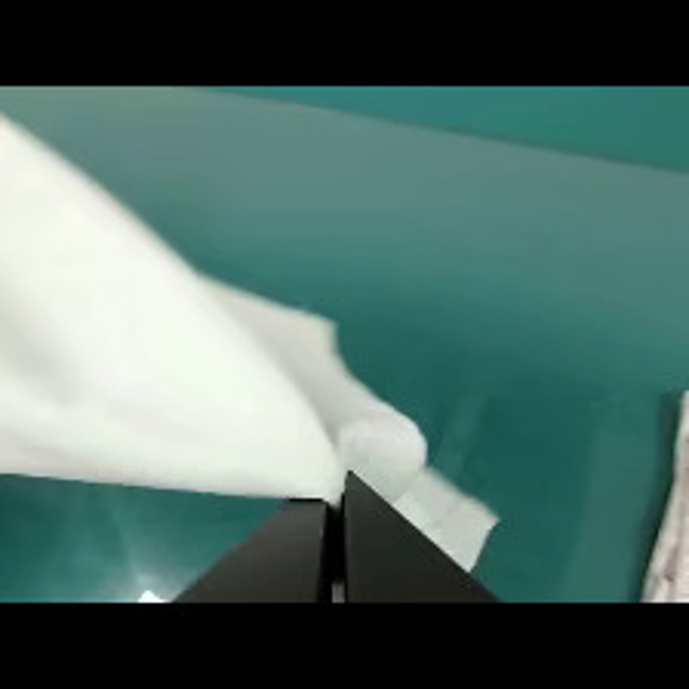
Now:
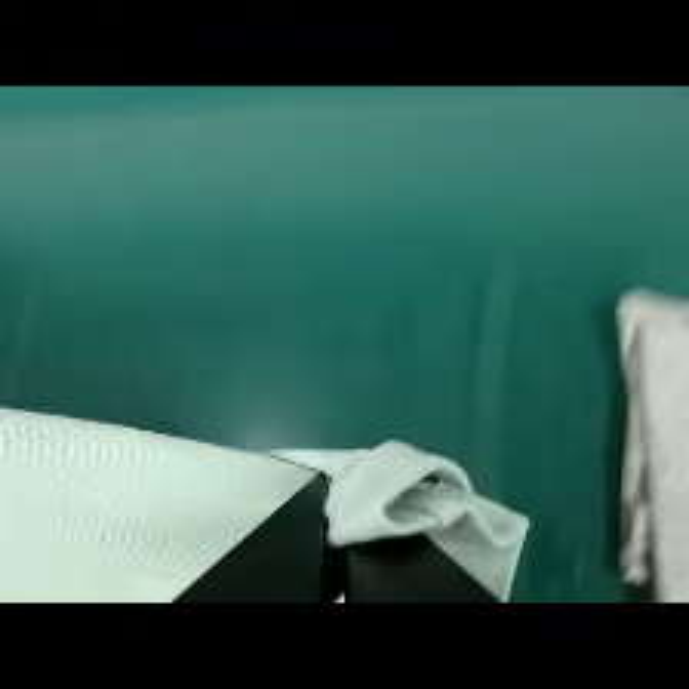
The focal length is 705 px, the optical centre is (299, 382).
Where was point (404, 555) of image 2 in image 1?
on the gripper
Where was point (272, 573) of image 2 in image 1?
on the gripper
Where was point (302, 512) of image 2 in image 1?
on the gripper
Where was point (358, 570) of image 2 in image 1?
on the gripper
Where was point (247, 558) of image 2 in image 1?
on the gripper
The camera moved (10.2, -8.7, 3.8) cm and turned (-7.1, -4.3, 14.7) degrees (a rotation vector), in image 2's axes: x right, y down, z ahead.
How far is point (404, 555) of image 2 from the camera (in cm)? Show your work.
Same point in image 1: it moves with the camera, so can't triangulate
Depth ≈ 11.9 cm
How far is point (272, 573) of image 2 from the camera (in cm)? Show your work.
Same point in image 1: it moves with the camera, so can't triangulate
Depth ≈ 11.3 cm
